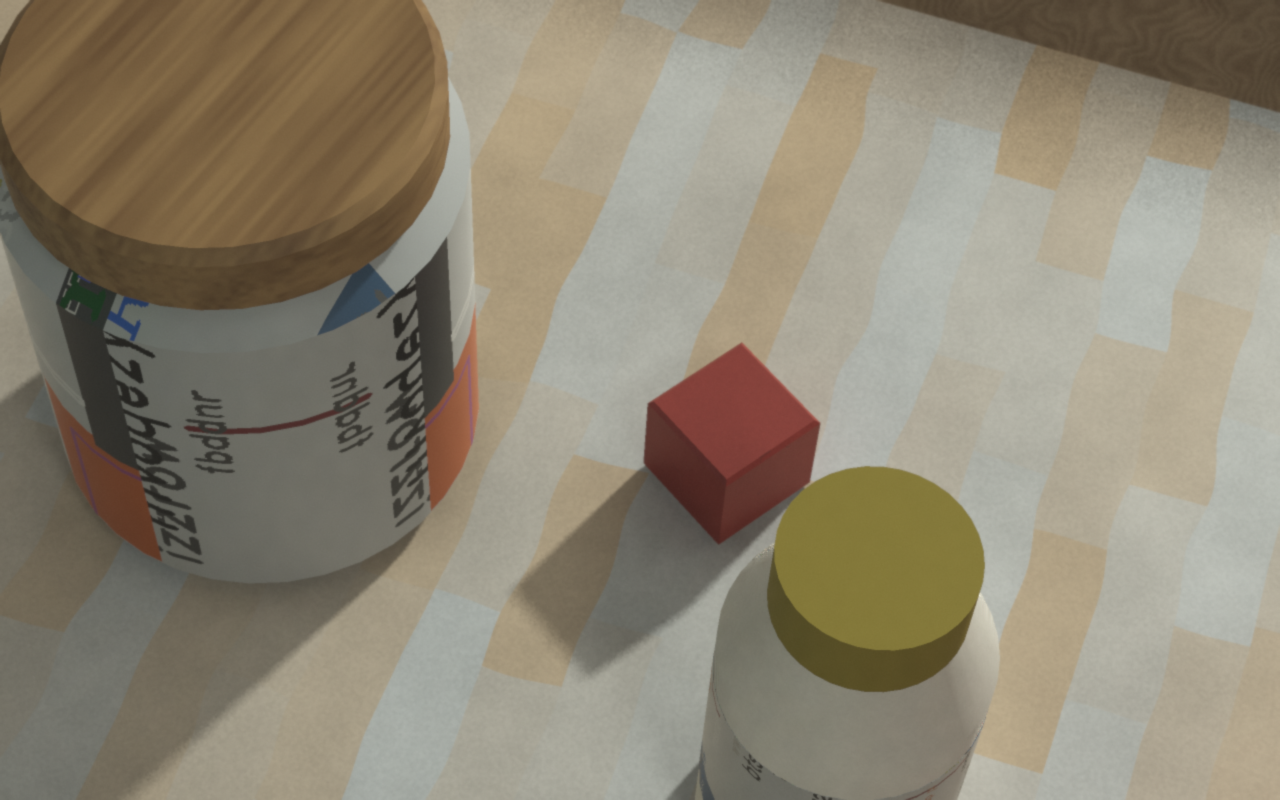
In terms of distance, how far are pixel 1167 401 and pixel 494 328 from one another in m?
0.130

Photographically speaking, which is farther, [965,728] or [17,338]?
[17,338]

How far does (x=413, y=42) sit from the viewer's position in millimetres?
386

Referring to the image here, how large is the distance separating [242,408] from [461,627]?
0.234 feet

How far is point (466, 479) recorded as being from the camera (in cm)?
45.8

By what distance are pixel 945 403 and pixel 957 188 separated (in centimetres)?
5.2

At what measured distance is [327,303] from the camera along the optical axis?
1.244 ft

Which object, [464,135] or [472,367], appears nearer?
[464,135]

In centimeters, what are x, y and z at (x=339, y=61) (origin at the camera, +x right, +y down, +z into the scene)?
(-4.7, -5.3, 38.4)

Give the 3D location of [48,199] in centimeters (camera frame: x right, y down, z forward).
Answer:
(-8.8, -3.0, 36.7)

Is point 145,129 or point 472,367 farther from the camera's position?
point 472,367

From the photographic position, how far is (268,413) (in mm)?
393

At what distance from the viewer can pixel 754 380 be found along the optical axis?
0.446 meters

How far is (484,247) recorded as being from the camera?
1.599 ft

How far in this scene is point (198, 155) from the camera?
372 millimetres

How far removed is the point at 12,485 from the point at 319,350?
99mm

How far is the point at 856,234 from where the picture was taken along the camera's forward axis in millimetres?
493
